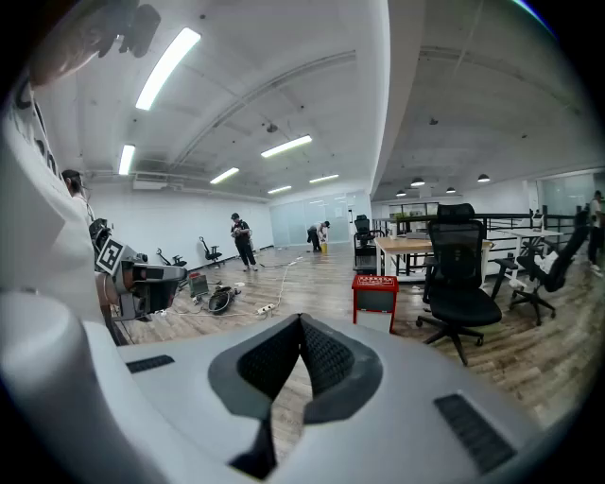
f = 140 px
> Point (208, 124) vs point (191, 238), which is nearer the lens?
point (208, 124)
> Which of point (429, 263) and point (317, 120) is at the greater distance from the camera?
point (317, 120)
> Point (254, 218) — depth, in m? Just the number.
6.92
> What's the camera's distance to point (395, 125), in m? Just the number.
1.24
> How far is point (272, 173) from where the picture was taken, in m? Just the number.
5.96
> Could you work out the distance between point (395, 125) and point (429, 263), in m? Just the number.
1.67
